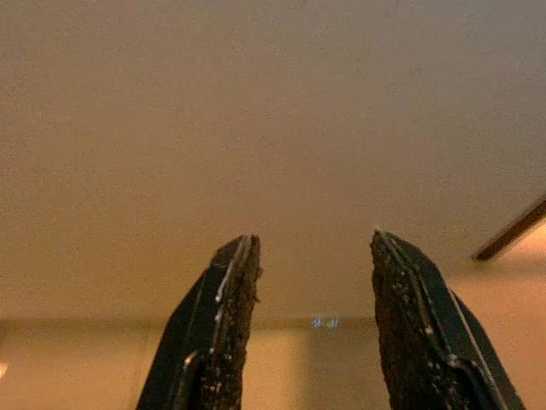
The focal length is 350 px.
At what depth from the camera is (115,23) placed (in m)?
0.188

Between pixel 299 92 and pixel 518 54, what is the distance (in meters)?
0.130

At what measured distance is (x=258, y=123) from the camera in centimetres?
25.0

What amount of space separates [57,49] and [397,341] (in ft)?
0.760

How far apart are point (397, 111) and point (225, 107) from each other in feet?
0.387

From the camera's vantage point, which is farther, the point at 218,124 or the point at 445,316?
the point at 218,124

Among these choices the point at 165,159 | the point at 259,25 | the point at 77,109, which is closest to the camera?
the point at 259,25

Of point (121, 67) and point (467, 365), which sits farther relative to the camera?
point (121, 67)

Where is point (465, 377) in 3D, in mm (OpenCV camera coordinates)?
(34, 31, 62)

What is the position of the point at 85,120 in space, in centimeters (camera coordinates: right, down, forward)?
(-13.5, -6.1, 24.6)

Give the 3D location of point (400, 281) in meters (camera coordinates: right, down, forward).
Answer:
(0.031, 0.018, 0.084)

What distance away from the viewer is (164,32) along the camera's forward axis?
19.2 cm

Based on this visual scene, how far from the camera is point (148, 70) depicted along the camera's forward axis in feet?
0.696

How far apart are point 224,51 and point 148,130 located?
9.1 cm

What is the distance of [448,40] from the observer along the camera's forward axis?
194 millimetres

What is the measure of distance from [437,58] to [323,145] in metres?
0.096

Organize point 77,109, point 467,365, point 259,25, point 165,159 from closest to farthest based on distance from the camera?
1. point 467,365
2. point 259,25
3. point 77,109
4. point 165,159

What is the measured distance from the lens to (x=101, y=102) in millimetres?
233

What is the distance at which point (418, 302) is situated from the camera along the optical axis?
7.5 centimetres

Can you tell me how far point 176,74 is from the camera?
215 mm

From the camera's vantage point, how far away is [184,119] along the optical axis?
0.246 metres

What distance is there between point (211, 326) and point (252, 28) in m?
0.170
